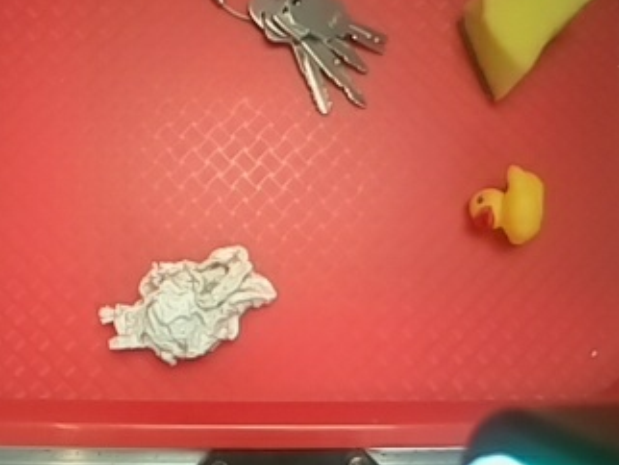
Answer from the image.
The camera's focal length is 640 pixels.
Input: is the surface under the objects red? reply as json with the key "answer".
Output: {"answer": "yes"}
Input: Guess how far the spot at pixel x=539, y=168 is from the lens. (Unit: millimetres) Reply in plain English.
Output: The spot at pixel x=539, y=168 is at a depth of 316 mm.
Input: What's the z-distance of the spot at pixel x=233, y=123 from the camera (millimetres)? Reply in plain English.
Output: The camera is separated from the spot at pixel x=233, y=123 by 297 mm.
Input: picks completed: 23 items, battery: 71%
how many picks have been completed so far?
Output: 23 items have been picked so far.
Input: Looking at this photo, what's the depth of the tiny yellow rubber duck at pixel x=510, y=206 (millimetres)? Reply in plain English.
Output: The range from the camera to the tiny yellow rubber duck at pixel x=510, y=206 is 285 mm.
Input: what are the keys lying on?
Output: a red textured tray
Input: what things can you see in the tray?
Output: keys, crumpled paper, a rubber duck, a sponge
